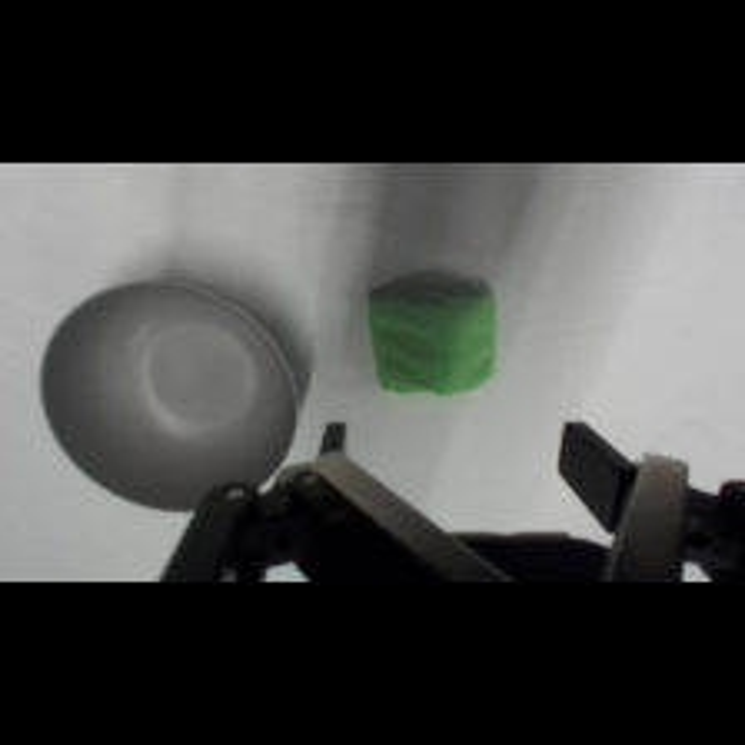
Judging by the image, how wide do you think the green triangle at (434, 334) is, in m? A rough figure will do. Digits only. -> 0.10
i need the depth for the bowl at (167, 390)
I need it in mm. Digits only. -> 344
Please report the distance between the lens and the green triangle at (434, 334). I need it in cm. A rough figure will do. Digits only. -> 30
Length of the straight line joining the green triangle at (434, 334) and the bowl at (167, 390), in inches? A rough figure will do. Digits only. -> 9
